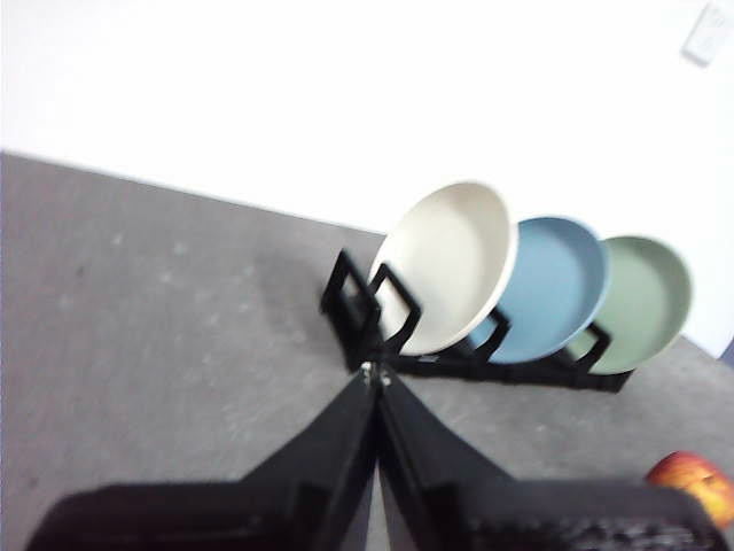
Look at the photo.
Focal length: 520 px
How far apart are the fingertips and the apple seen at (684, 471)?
43.4 centimetres
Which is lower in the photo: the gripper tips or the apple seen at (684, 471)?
the apple seen at (684, 471)
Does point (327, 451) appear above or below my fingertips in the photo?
below
